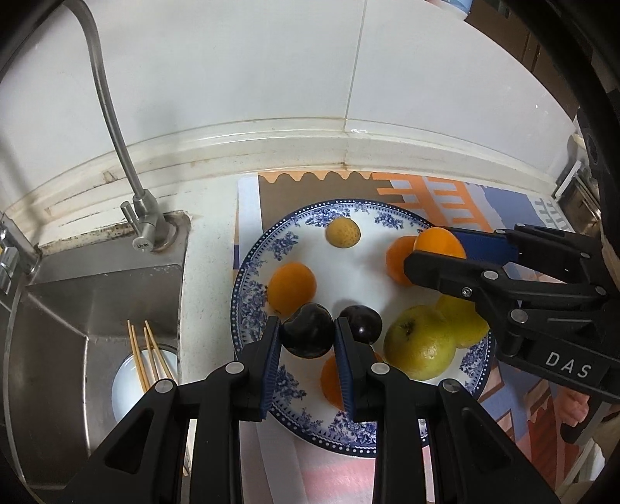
Question: Please report the distance between the lens and the orange at <331, 375>. (in centimetres) Just the number.
Answer: 12.1

Question: camera distance: the green apple at <420, 347> less than the small yellow fruit at <343, 232>?
Answer: Yes

Question: From where this photo was taken, how far away is the dark plum at <308, 329>, in centimetres? Just the number.
Answer: 10.7

Question: Can you tell how far the blue-and-white plate at <252, 294> is from the camera, in centimetres? Just the number.
Answer: 16.3

Question: Has the bench at <209, 201> got more than 38 centimeters of space between it and the camera?
Answer: No

Question: Estimate the depth separation of point <308, 170> relative to the yellow-green fruit at <463, 324>. (in centimetres) Just the number.
Answer: 12.3

Question: Can you tell how far point <459, 177> is from the camera, in centimetres? Just the number.
Answer: 30.2

Question: Seen from the camera, which is farther off, the white bowl at <124, 391> or point <174, 110>?
Answer: white bowl at <124, 391>

